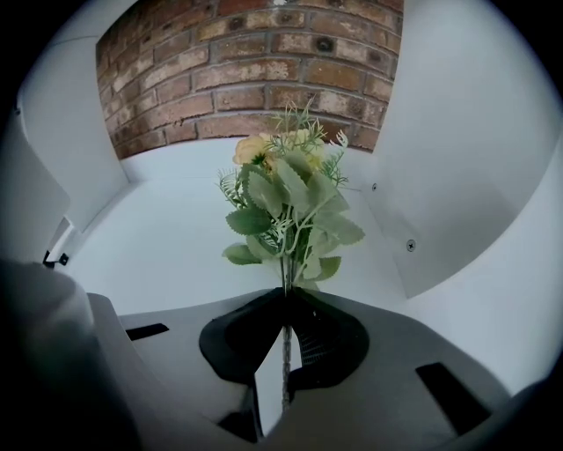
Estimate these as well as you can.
Pixel (177, 198) appears at a camera distance of 212 millimetres.
Between pixel (391, 213) and pixel (386, 270), the one that lies farther from the camera is pixel (391, 213).
The depth at pixel (180, 173) is 261 millimetres.
Between pixel (248, 313) and pixel (209, 245), the greater distance from the camera belongs to pixel (209, 245).
The depth at pixel (221, 218) is 185 millimetres.
